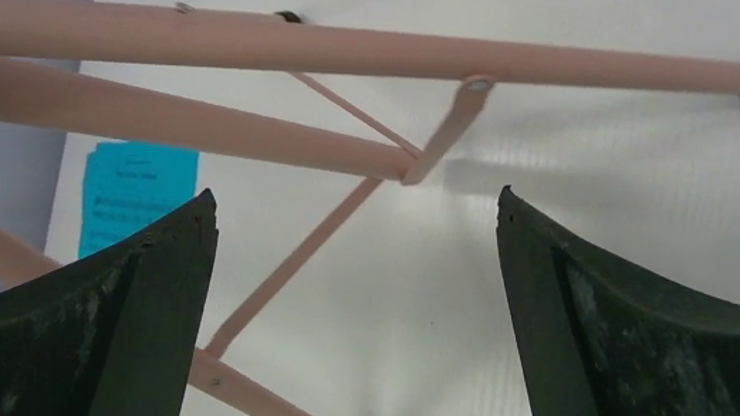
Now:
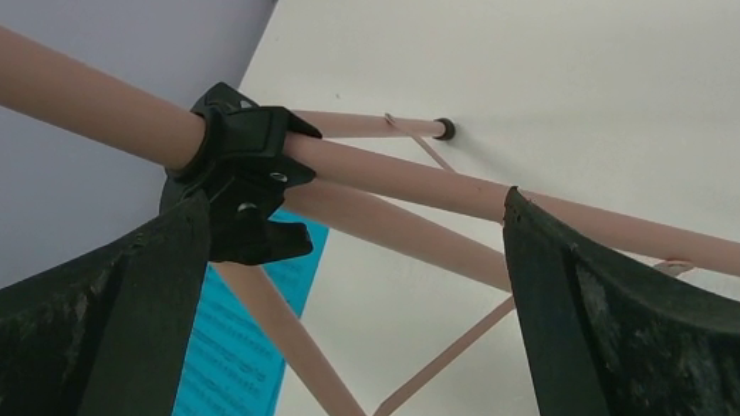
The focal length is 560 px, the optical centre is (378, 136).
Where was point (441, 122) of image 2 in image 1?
[281, 15]
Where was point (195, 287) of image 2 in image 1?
on the gripper
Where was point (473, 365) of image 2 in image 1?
[353, 263]
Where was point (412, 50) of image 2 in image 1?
out of view
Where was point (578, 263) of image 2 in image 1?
on the gripper
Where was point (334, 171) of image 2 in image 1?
out of view
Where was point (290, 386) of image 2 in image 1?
hidden
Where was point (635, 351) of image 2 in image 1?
on the gripper
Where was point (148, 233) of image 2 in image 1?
on the gripper
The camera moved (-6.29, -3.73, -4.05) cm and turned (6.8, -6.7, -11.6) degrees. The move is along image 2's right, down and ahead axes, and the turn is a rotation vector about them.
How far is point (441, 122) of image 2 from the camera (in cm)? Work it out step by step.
In image 1: (281, 15)
Lens distortion: small
With the camera's turn undone = (281, 15) rotated by (-6.8, 6.7, 11.6) degrees = (367, 74)
Shift in x = 367 - 441 = -74 px
Pixels from centre = 367 - 378 = -11 px
Depth = (focal length * move right - pixels from centre * move ahead) / shift = (560 * (-6.29) - (-11) * (-4.05)) / (-74) = (-3522.4 - 44.55) / (-74) = -3566.95 / (-74) = 48.2 cm
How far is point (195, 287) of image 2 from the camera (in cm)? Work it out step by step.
In image 1: it moves with the camera, so can't triangulate
Estimated depth ~ 13.5 cm
